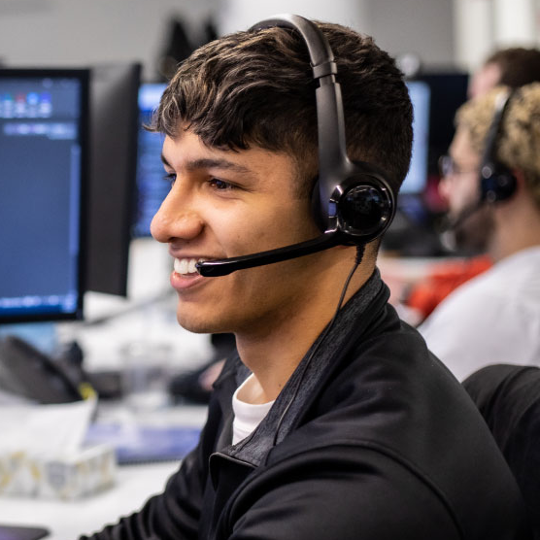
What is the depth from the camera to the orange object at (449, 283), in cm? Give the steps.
Edge pixels: (414, 311), (484, 256)
Real span parallel to the image plane ~ 23.3 cm
Span in the image = sqrt((484 - 414)**2 + (311 - 256)**2) = 89 px
Focal length ~ 1000 px
Depth = focal length * real span / span in the image = 1000 * 23.3 / 89 = 261.8 cm
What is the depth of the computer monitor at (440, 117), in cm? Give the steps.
Edge pixels: (425, 69), (438, 179)
Real span parallel to the image plane ~ 40.2 cm
Span in the image = sqrt((438 - 425)**2 + (179 - 69)**2) = 111 px
Depth = focal length * real span / span in the image = 1000 * 40.2 / 111 = 362.2 cm
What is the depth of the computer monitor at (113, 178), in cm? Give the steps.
Edge pixels: (116, 63), (106, 293)
Real span parallel to the image plane ~ 38.4 cm
Span in the image = sqrt((116 - 106)**2 + (293 - 63)**2) = 230 px
Depth = focal length * real span / span in the image = 1000 * 38.4 / 230 = 167.0 cm
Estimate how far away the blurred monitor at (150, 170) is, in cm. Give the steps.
Edge pixels: (156, 83), (149, 236)
Real span parallel to the image plane ~ 35.4 cm
Span in the image = sqrt((156 - 149)**2 + (236 - 83)**2) = 153 px
Depth = focal length * real span / span in the image = 1000 * 35.4 / 153 = 231.4 cm
